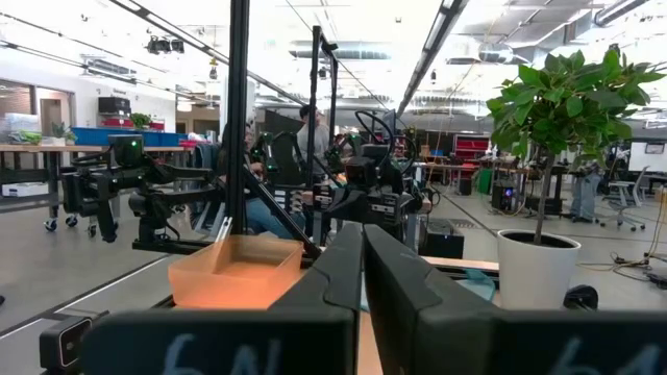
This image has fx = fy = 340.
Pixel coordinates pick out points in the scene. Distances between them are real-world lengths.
The distance separating the spot at 92,82 and the spot at 40,125 is roughly 9.3 ft.
Between the spot at 201,19 and the spot at 315,296, the greater distance from the camera belongs to the spot at 201,19.
The spot at 92,82 has a depth from the camera of 17.3 ft.
The real-world distance between the spot at 41,296 and the spot at 117,274 is approximately 1.5 ft.
Along the camera's viewing axis, the spot at 117,274 is 8.6 ft out.
The z-distance from the camera to the spot at 40,125 is 9.7 ft.
The spot at 41,296 appears at a camera distance of 7.3 ft.
The spot at 101,27 is at a depth of 16.0 ft.
